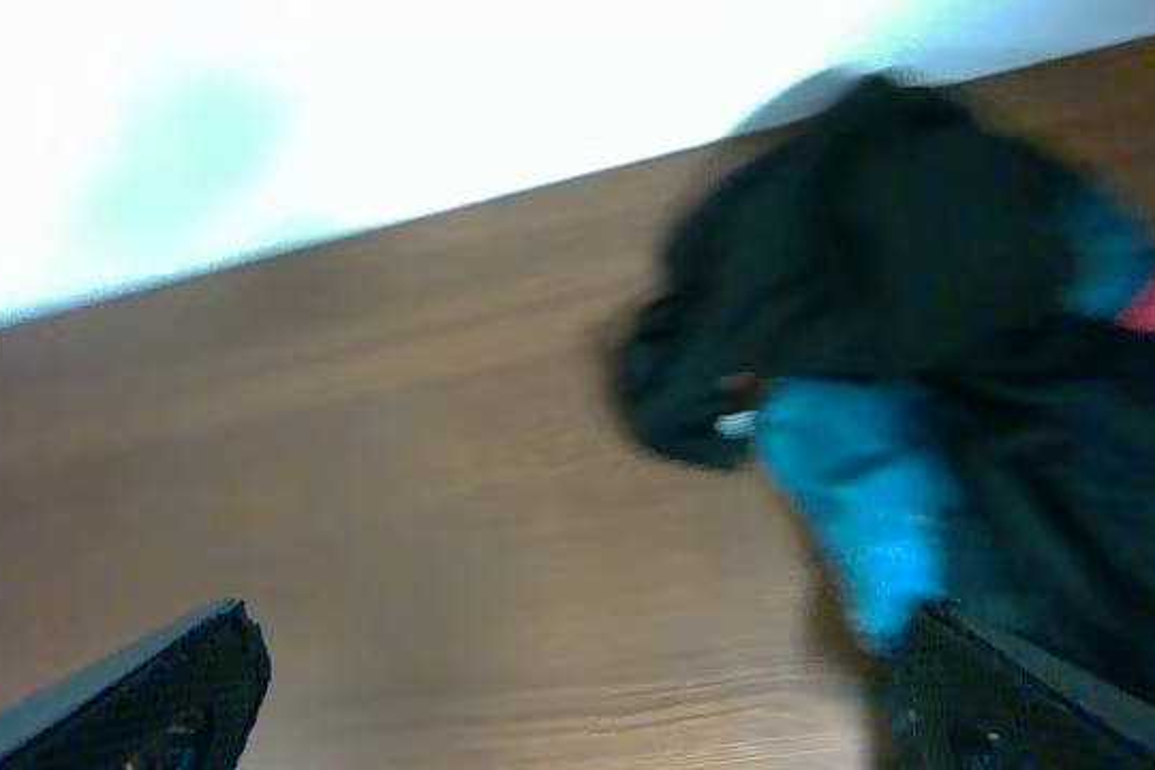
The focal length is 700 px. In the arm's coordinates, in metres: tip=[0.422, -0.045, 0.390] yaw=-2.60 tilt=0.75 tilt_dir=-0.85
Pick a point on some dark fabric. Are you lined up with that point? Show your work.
Dark fabric: at (871, 247)
Going straight down, the gripper lands at: (673, 609)
Error right in the image ~ 0.126 m
Error up in the image ~ 0.205 m
Image right, in the arm's axes = (cos(yaw), sin(yaw)) = (cos(-2.60), sin(-2.60)) = (-0.857, -0.516)
Image up, in the arm's axes = (-sin(yaw), cos(yaw)) = (0.516, -0.857)
Move = error right * image right + error up * image up = 0.126 * (-0.857, -0.516) + 0.205 * (0.516, -0.857) = (-0.002, -0.241) m
Target = tip + move = (0.422, -0.045) + (-0.002, -0.241) = (0.420, -0.286) m
Distance to move = sqrt((-0.002)**2 + (-0.241)**2) = 0.241 m
Lined up (within 0.02 m)? 0.241 >= 0.02, so no
